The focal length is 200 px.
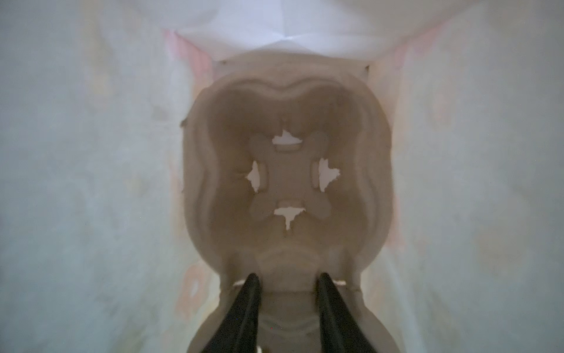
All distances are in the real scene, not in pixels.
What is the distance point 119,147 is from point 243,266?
17.9 centimetres

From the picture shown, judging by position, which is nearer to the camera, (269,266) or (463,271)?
(269,266)

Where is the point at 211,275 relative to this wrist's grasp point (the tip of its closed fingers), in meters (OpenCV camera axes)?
(-0.077, 0.047, 0.103)

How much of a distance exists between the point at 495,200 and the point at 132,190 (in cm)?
32.9

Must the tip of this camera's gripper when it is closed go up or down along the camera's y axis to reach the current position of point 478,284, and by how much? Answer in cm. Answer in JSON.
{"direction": "down", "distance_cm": 4.5}

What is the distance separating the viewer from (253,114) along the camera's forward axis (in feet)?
0.358

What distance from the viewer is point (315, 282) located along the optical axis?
0.084 meters

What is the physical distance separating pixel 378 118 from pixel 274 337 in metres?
0.101

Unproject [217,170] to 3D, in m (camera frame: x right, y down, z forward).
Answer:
(-0.036, -0.001, 0.100)

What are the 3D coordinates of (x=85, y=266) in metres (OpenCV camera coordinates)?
(-0.188, 0.082, 0.182)

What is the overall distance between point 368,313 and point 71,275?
0.830 ft

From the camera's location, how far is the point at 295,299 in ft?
0.275

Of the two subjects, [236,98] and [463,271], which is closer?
[236,98]

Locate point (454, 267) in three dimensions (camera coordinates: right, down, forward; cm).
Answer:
(15.5, 8.4, 18.5)

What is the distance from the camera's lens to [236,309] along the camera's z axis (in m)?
0.069

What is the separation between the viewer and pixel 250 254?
3.56 inches

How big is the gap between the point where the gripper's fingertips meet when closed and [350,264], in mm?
32

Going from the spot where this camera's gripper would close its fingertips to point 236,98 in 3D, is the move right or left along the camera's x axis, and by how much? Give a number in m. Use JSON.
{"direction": "left", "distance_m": 0.025}

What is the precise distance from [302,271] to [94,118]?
0.724 feet

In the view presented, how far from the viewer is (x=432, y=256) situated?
0.191 m

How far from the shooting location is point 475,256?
17.9 centimetres

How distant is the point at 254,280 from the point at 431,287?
196mm

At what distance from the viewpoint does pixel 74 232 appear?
0.583 feet

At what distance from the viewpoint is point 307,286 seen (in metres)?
0.085

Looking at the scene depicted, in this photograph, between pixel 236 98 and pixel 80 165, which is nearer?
pixel 236 98
